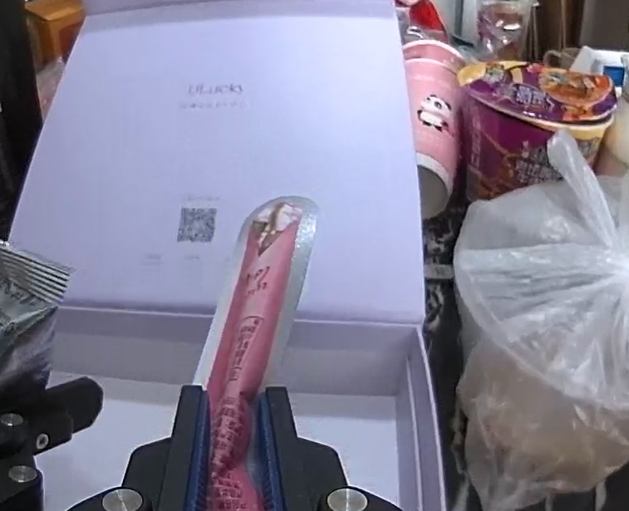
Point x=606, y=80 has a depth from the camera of 352 mm.
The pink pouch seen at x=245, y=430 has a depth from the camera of 112 mm.
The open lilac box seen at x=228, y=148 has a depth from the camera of 267 mm.
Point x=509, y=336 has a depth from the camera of 189 mm.
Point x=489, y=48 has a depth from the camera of 624 mm.
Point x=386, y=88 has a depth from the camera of 283 mm.
